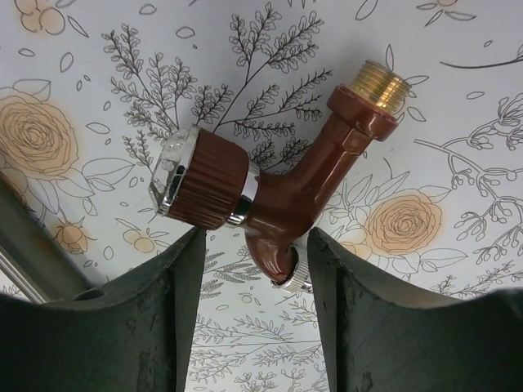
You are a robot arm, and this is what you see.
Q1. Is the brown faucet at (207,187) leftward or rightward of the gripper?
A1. Left.

